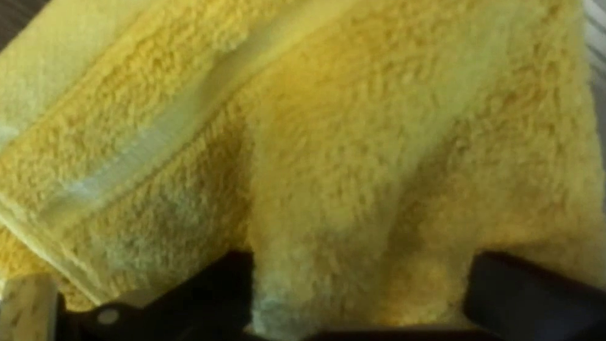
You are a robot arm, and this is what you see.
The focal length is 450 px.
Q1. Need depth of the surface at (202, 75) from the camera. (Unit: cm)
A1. 11.3 centimetres, roughly.

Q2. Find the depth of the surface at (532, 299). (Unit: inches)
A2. About 4.5 inches.

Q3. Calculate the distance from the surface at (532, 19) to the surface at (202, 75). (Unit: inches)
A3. Around 3.3 inches, point to point.

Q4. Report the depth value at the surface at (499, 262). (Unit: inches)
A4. Looks like 4.9 inches.

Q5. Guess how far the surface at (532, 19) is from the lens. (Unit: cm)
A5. Approximately 11.6 centimetres.

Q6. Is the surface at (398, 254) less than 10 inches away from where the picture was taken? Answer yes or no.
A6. Yes

